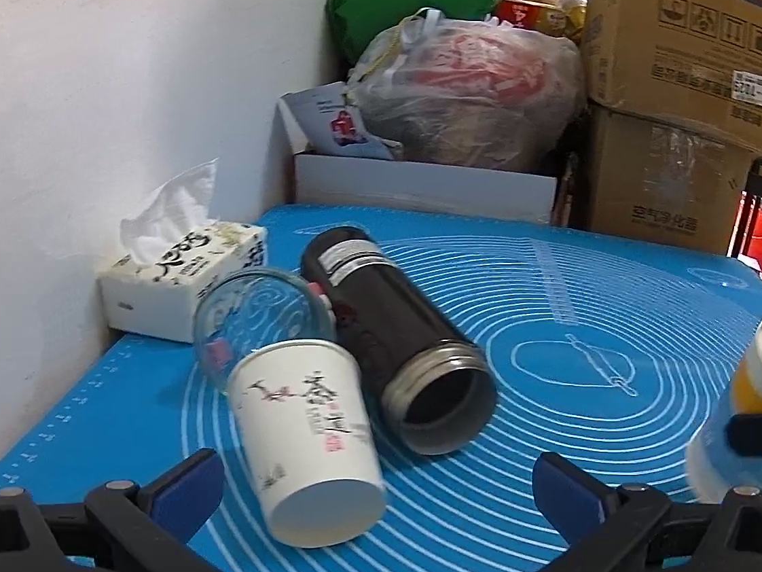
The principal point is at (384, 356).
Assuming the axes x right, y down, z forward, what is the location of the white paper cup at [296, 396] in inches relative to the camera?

(-1.4, 1.0, 8.4)

